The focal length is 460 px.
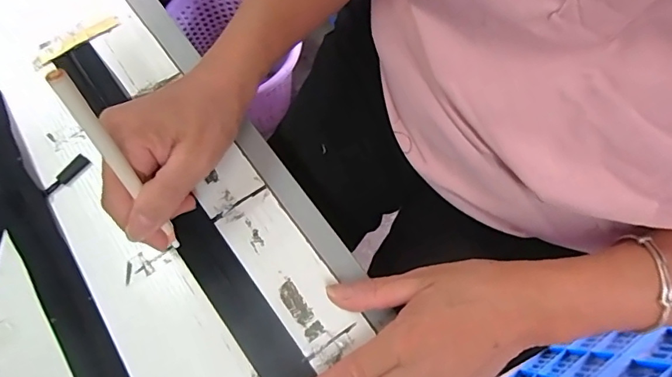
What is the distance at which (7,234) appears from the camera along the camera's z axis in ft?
1.051

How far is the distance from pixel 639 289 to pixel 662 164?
94 millimetres

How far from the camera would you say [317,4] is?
0.347m

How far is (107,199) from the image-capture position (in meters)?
0.275

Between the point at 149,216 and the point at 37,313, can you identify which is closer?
the point at 149,216

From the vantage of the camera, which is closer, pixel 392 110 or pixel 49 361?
pixel 49 361

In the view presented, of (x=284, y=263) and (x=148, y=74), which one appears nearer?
(x=284, y=263)

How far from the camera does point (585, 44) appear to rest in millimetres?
227

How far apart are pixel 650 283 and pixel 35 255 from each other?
40.3cm

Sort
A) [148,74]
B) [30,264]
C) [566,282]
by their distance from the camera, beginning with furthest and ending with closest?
1. [148,74]
2. [30,264]
3. [566,282]

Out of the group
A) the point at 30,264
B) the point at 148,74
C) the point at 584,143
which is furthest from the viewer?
the point at 148,74

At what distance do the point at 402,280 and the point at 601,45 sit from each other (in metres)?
0.173

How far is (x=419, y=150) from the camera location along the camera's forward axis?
0.400m

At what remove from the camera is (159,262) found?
0.317 metres

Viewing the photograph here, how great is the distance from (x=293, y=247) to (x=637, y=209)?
0.213 metres

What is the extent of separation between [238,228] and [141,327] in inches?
3.51

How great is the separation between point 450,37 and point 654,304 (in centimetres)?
20.5

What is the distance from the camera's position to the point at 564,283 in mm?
286

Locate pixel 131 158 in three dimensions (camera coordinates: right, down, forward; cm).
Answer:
(-11.8, -1.7, 26.6)

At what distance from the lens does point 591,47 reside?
0.226 meters

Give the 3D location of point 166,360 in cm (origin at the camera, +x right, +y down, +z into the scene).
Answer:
(-11.0, 11.2, 30.1)

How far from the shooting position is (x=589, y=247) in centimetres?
36.1

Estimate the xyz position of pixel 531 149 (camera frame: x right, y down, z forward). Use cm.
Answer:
(11.9, -2.4, 28.0)
